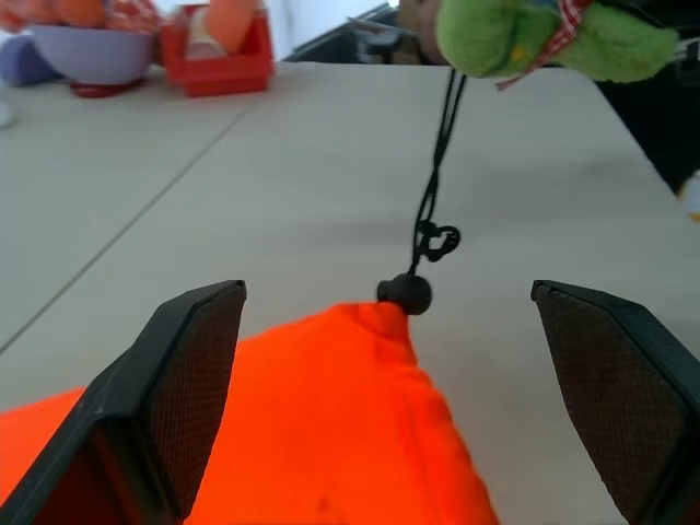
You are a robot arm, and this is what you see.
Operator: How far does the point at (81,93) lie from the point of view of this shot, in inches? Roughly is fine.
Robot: Roughly 21 in from the viewpoint.
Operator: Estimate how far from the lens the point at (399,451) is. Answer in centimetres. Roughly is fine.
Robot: 14 cm or so.
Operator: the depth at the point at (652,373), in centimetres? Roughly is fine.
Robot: About 6 cm.
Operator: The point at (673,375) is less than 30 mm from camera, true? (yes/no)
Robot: no
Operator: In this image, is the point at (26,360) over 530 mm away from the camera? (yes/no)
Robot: no
